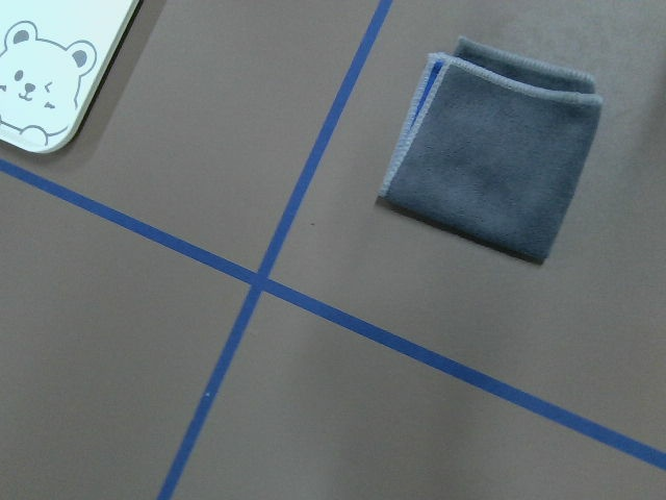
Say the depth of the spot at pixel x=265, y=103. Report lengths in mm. Somewhere near 392mm.
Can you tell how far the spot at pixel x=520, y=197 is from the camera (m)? About 0.336m from the camera.
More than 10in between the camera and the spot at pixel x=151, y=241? yes
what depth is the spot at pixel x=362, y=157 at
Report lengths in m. I'd estimate 0.370m.
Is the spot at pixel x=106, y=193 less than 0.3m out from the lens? no
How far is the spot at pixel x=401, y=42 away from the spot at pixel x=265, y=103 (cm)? Straight line: 11.8cm.
